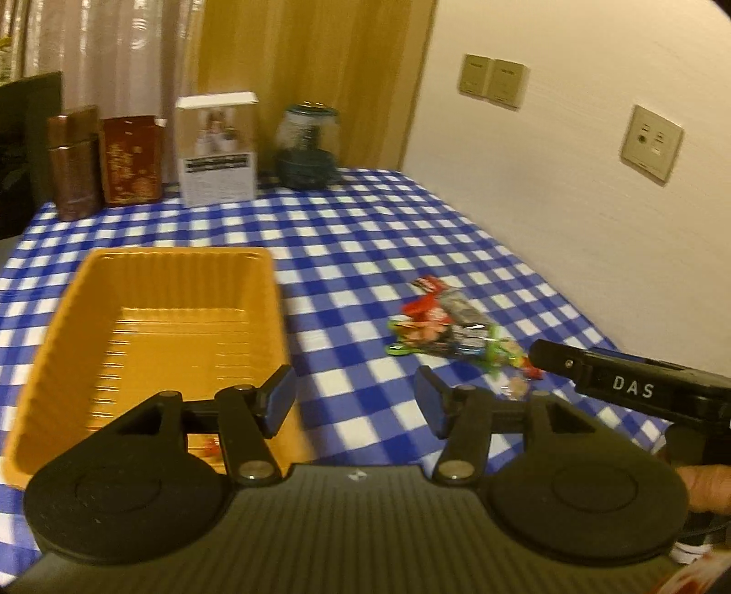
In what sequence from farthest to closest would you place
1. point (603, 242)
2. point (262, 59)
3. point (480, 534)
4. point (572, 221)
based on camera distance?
point (262, 59), point (572, 221), point (603, 242), point (480, 534)

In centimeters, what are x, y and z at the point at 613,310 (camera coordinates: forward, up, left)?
(40.9, -3.3, -39.1)

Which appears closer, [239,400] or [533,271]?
[239,400]

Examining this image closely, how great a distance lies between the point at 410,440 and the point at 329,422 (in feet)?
0.232

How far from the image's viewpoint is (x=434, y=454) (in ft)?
0.846

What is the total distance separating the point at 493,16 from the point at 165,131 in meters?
0.663

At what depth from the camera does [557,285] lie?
503 mm

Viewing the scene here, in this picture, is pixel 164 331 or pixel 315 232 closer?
pixel 164 331

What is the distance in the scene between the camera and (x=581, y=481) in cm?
4.7

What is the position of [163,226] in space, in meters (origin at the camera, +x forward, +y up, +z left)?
(0.478, 0.099, 0.307)

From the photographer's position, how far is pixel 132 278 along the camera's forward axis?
318 mm

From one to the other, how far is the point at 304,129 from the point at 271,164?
149mm

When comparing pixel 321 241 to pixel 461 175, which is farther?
pixel 461 175

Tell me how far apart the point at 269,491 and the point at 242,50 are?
0.707m

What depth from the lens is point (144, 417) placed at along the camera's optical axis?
0.076 m

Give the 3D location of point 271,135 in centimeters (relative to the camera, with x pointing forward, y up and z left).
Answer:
(65.8, 32.4, 18.0)

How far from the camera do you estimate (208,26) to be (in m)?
0.452

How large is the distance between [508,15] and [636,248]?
1.584ft

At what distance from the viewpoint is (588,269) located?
1.458ft

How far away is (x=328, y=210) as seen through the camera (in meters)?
0.595

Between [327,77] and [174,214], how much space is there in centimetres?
42.2

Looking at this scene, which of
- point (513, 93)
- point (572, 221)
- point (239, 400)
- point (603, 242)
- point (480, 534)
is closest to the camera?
point (480, 534)

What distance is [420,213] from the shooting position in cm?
65.2
